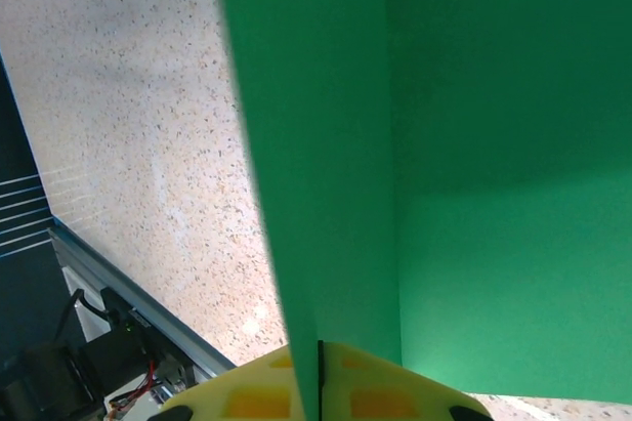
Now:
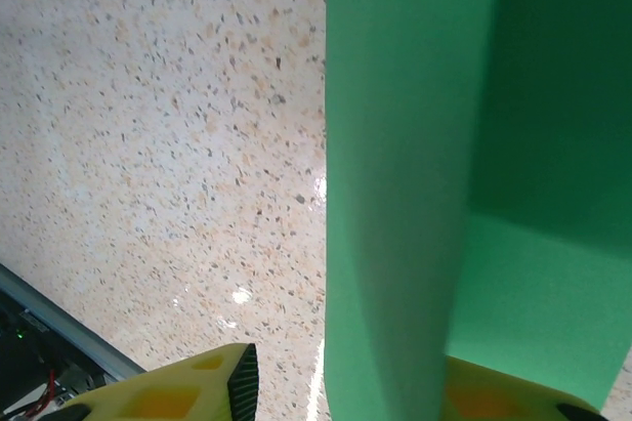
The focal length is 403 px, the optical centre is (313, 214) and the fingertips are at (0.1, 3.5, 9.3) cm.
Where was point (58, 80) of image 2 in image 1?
[174, 112]
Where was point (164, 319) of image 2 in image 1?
[246, 309]
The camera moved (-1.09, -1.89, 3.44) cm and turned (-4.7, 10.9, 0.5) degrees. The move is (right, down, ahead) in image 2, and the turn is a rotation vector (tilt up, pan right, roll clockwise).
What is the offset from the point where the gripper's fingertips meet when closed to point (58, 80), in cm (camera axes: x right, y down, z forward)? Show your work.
Same point in image 1: (174, 112)
Lens distortion: small, but the point shifts too little to triangulate reliably
Depth ~ 20.7 cm
Right of the camera ~ -13.3 cm
Down from the camera ~ -7.0 cm
Offset = (right, down, depth) - fingertips = (-13.3, -7.0, 20.7) - (0.1, 3.5, 9.3) = (-13.4, -10.5, 11.4) cm
Between the fingers? no
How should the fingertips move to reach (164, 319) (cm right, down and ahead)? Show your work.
Same point in image 1: (246, 309)
Lens distortion: small
Corrected for the turn = (246, 309) rotated by (4.7, -10.9, -0.5) degrees = (166, 279)
Shift in y = 279 - 319 = -40 px
Pixels from centre = 279 - 214 = 65 px
Depth = (focal length * move down - pixels from centre * move ahead) / shift = (403 * (-1.89) - 65 * 3.44) / (-40) = (-761.67 - 223.6) / (-40) = -985.27 / (-40) = 24.6 cm
Right of the camera = (x - centre x) * depth / focal length = (164 - 313) * 24.6 / 403 = -9.1 cm
Down from the camera = (y - centre y) * depth / focal length = (319 - 214) * 24.6 / 403 = 6.4 cm
Offset = (right, down, depth) - fingertips = (-9.1, 6.4, 24.6) - (0.1, 3.5, 9.3) = (-9.2, 2.9, 15.3) cm
Between the fingers? no
